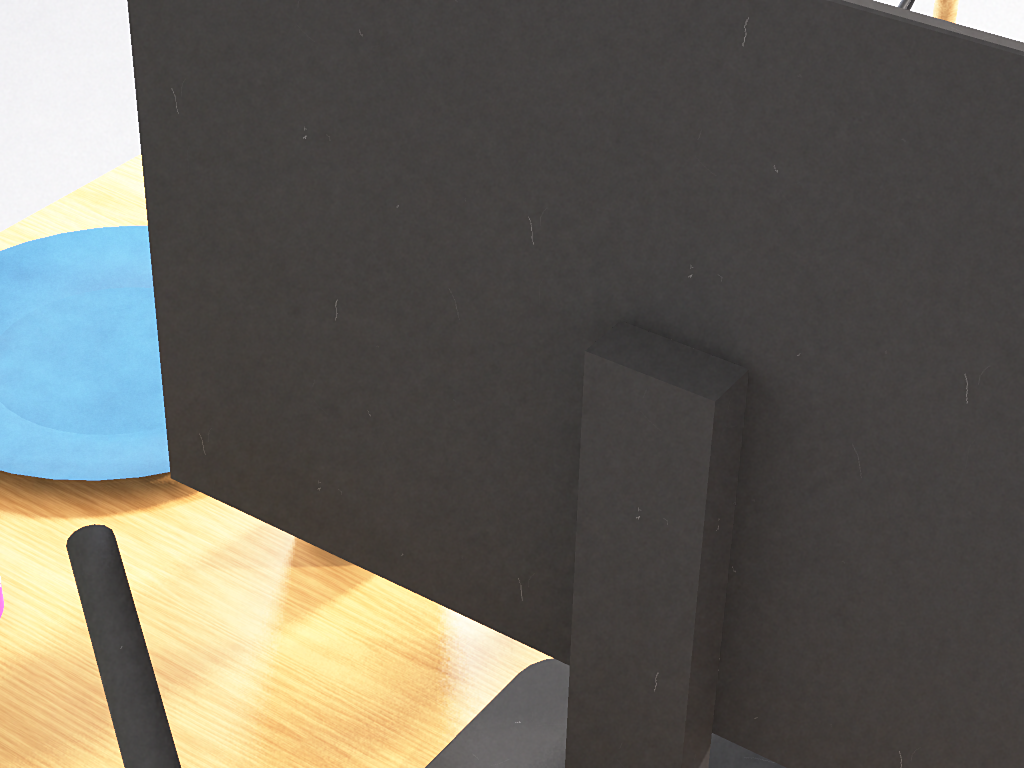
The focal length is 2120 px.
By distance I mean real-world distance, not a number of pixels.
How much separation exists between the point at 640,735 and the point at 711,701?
0.032 m

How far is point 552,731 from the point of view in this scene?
3.273ft

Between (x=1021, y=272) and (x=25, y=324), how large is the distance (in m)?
0.752

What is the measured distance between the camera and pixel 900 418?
2.440ft

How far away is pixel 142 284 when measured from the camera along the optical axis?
1.320 metres

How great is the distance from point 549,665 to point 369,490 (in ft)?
0.526

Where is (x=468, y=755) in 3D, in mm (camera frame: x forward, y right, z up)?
(984, -20, -173)

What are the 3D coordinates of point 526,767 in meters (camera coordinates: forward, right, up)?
(0.978, 0.007, -0.177)

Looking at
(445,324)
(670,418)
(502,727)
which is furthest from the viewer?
(502,727)

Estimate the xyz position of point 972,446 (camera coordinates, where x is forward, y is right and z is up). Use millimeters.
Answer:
(732, 159, -22)

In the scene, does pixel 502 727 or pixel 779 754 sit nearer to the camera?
pixel 779 754

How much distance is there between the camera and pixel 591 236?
786 millimetres

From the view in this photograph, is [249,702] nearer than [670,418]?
No

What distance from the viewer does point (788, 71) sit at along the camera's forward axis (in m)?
0.702

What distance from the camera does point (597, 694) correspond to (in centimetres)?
86.6

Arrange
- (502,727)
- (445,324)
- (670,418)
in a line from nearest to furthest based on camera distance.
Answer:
(670,418) → (445,324) → (502,727)

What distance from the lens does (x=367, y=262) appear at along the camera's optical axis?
0.862m

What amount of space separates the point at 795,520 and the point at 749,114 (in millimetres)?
164

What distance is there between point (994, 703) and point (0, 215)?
2222 mm

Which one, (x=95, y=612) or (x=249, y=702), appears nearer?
(x=95, y=612)

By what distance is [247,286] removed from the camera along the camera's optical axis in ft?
2.991

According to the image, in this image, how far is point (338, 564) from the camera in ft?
3.641

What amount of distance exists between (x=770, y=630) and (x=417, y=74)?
25.6cm
